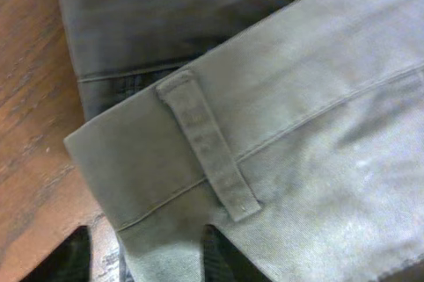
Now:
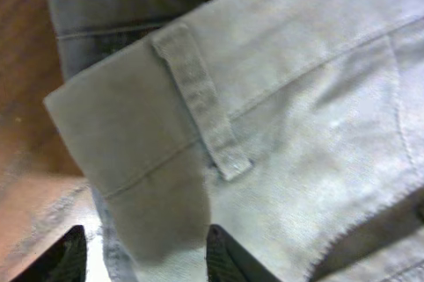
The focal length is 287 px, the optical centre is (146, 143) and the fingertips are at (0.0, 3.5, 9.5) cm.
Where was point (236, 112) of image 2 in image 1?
[246, 153]
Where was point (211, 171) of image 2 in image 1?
[219, 211]
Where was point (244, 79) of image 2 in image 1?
[253, 121]
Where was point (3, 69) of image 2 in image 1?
[35, 105]
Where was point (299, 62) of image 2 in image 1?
[316, 102]
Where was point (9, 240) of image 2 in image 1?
[40, 256]
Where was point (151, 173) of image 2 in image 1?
[158, 211]
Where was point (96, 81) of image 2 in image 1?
[106, 125]
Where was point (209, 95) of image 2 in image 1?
[214, 138]
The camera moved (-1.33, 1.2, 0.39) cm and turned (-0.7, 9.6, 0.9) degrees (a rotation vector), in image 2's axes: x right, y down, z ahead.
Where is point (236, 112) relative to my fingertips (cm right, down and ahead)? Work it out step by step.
In image 1: (246, 153)
Lens distortion: small
Corrected for the turn = (246, 153) rotated by (0.7, -9.6, -0.9) degrees = (195, 148)
Disparity in x = 195 − 236 = -41 px
Pixels from centre = 195 − 146 = 49 px
Depth = (focal length × move right − pixels from centre × move ahead) ÷ disparity = (287 × (-1.33) − 49 × 0.39) ÷ (-41) = (-381.71 − 19.11) ÷ (-41) = -400.82 ÷ (-41) = 9.8 cm
Right of the camera = (x − centre x) × depth ÷ focal length = (236 − 146) × 9.8 ÷ 287 = 3.1 cm
Down from the camera = (y − centre y) × depth ÷ focal length = (112 − 143) × 9.8 ÷ 287 = -1.1 cm
Offset = (right, down, depth) − fingertips = (3.1, -1.1, 9.8) − (0.0, 3.5, 9.5) = (3.1, -4.6, 0.3) cm
Is that point where the fingertips would close? no
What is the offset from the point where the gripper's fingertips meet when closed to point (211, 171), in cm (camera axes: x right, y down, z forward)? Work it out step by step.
In image 1: (219, 211)
Lens distortion: small
Corrected for the turn = (219, 211) rotated by (0.7, -9.6, -0.9) degrees = (170, 205)
Disparity in x = 170 − 211 = -41 px
Pixels from centre = 170 − 146 = 24 px
Depth = (focal length × move right − pixels from centre × move ahead) ÷ disparity = (287 × (-1.33) − 24 × 0.39) ÷ (-41) = (-381.71 − 9.36) ÷ (-41) = -391.07 ÷ (-41) = 9.5 cm
Right of the camera = (x − centre x) × depth ÷ focal length = (211 − 146) × 9.5 ÷ 287 = 2.2 cm
Down from the camera = (y − centre y) × depth ÷ focal length = (171 − 143) × 9.5 ÷ 287 = 0.9 cm
Offset = (right, down, depth) − fingertips = (2.2, 0.9, 9.5) − (0.0, 3.5, 9.5) = (2.2, -2.6, 0.0) cm
Is that point where the fingertips would close? no
